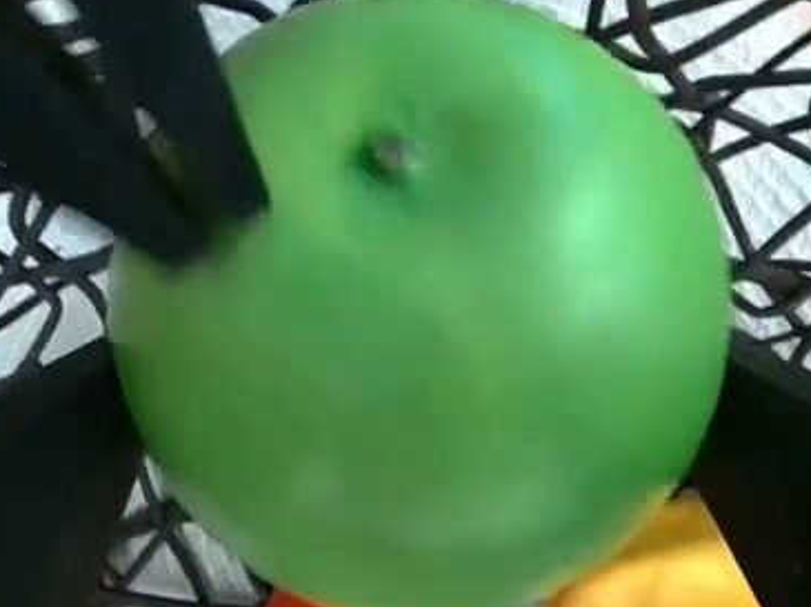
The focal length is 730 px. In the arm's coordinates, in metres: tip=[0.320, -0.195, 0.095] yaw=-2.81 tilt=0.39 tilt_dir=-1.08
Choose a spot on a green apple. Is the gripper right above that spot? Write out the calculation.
Green apple: pixel (416, 290)
Where the gripper would land: (430, 370)
Error right in the image ≈ -0.003 m
Error up in the image ≈ 0.013 m
Image right, in the arm's axes = (cos(yaw), sin(yaw)) = (cos(-2.81), sin(-2.81)) = (-0.946, -0.326)
Image up, in the arm's axes = (-sin(yaw), cos(yaw)) = (0.326, -0.946)
Move = error right · image right + error up · image up = -0.003 · (-0.946, -0.326) + 0.013 · (0.326, -0.946) = (0.007, -0.011) m
New position = tip + move = (0.320, -0.195) + (0.007, -0.011) = (0.327, -0.206) m
Distance to move = √(0.007² + (-0.011)²) = 0.013 m
Lined up (within 0.02 m)? 0.013 < 0.02, so yes
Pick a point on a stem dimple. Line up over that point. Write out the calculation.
Stem dimple: pixel (385, 156)
Where the gripper would land: (430, 370)
Error right in the image ≈ -0.006 m
Error up in the image ≈ 0.026 m
Image right, in the arm's axes = (cos(yaw), sin(yaw)) = (cos(-2.81), sin(-2.81)) = (-0.946, -0.326)
Image up, in the arm's axes = (-sin(yaw), cos(yaw)) = (0.326, -0.946)
Move = error right · image right + error up · image up = -0.006 · (-0.946, -0.326) + 0.026 · (0.326, -0.946) = (0.014, -0.023) m
New position = tip + move = (0.320, -0.195) + (0.014, -0.023) = (0.334, -0.218) m
Distance to move = √(0.014² + (-0.023)²) = 0.027 m
Lined up already (within 0.02 m)? 0.027 ≥ 0.02, so no
